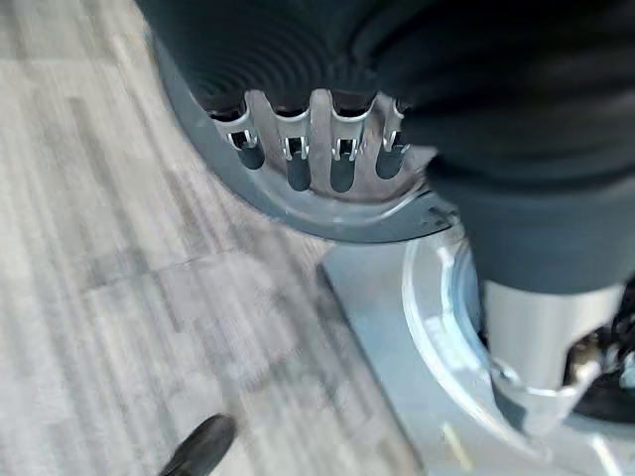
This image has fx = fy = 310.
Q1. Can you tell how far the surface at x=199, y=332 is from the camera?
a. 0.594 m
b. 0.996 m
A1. a

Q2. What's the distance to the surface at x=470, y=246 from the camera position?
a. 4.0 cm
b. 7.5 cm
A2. b

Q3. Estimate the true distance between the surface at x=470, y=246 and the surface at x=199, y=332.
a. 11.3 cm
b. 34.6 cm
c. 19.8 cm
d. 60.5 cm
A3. d

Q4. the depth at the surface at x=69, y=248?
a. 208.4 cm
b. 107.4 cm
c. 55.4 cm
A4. c

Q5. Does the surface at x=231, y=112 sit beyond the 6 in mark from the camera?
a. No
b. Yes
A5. a

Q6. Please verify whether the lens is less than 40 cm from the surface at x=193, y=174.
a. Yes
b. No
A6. b

